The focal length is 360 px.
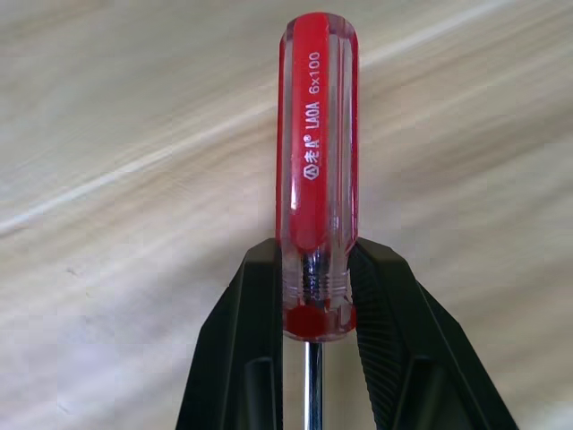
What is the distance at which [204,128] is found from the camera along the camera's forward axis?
133mm

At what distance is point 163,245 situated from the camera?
12.5 cm

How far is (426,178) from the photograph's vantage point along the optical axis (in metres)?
0.128

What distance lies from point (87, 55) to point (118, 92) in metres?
0.022

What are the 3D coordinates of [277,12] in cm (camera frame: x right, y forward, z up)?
(-0.4, 14.0, 8.2)

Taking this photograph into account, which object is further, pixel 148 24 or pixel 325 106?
pixel 148 24

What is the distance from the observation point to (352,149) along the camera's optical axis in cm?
9.7

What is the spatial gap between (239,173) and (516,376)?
11.6 cm

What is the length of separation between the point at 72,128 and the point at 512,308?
0.173m

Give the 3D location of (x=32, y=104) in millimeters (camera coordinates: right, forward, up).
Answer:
(-99, 137, 44)

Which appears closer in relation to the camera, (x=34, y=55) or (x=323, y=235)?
(x=323, y=235)

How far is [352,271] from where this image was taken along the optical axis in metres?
0.095

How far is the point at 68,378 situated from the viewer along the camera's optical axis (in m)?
0.118

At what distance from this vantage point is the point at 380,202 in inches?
4.99

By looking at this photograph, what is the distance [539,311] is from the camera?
11.9 centimetres

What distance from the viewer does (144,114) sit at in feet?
0.441

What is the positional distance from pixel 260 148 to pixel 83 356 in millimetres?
95

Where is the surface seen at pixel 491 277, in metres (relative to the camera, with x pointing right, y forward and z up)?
(0.071, 0.121, -0.021)

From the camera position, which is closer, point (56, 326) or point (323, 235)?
point (323, 235)

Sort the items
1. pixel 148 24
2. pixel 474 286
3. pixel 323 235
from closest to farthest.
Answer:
pixel 323 235, pixel 474 286, pixel 148 24

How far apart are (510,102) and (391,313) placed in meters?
0.113

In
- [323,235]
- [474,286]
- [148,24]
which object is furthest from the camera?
[148,24]

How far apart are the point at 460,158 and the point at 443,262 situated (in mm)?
40
